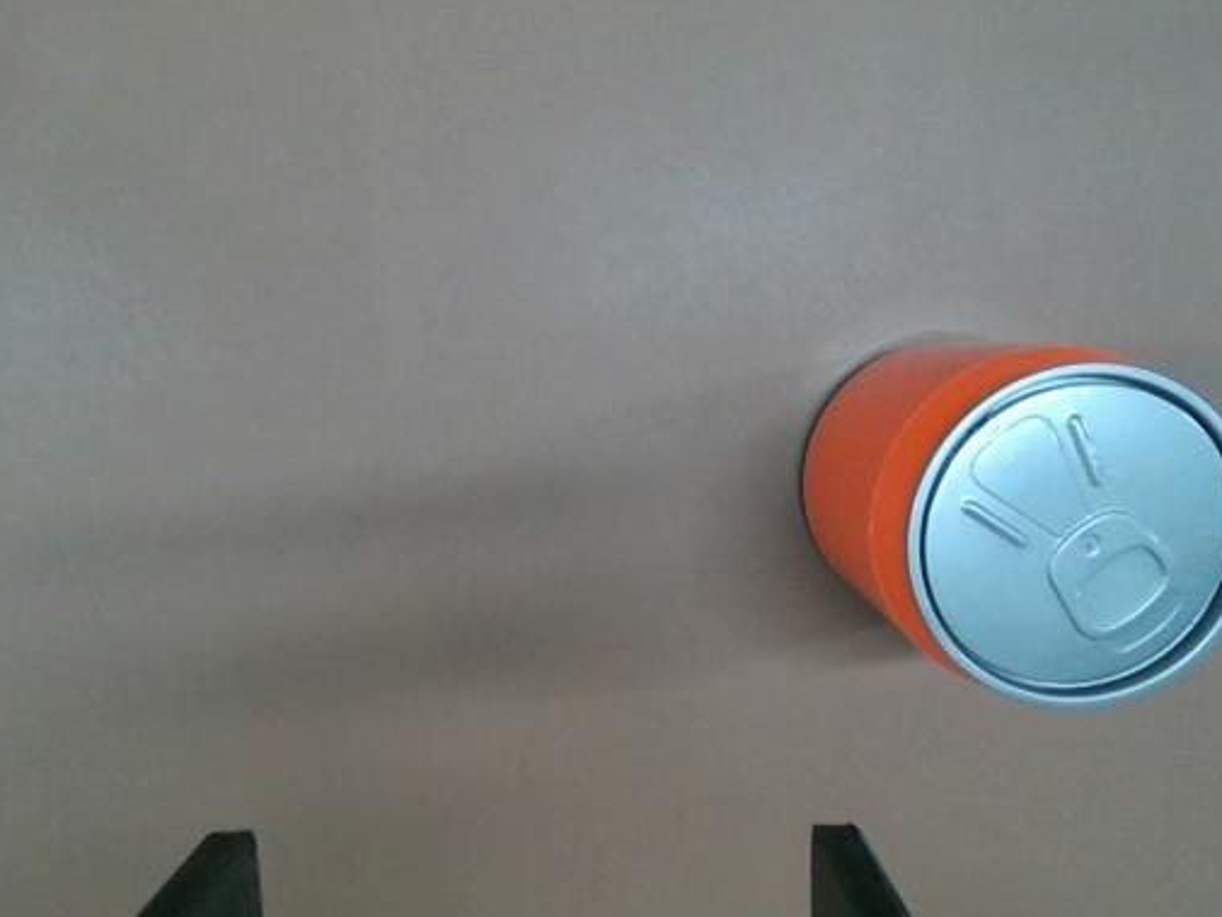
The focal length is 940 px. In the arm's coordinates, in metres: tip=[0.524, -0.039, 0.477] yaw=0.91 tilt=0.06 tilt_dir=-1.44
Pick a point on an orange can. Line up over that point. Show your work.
Orange can: at (1041, 506)
Where the gripper would land: (605, 476)
Gap right in the image: about 0.208 m
Gap up in the image: about 0.011 m (measured in the arm's xy plane; from this camera angle, the point appears below the landing spot)
Image right, in the arm's axes = (cos(yaw), sin(yaw)) = (cos(0.91), sin(0.91)) = (0.614, 0.790)
Image up, in the arm's axes = (-sin(yaw), cos(yaw)) = (-0.790, 0.614)
Move = gap right * image right + gap up * image up = 0.208 * (0.614, 0.790) + 0.011 * (-0.790, 0.614) = (0.119, 0.171) m
New position = tip + move = (0.524, -0.039) + (0.119, 0.171) = (0.643, 0.132) m
Length of the move = sqrt(0.119^2 + 0.171^2) = 0.208 m
Lined up already (within 0.02 m)? 0.208 >= 0.02, so no
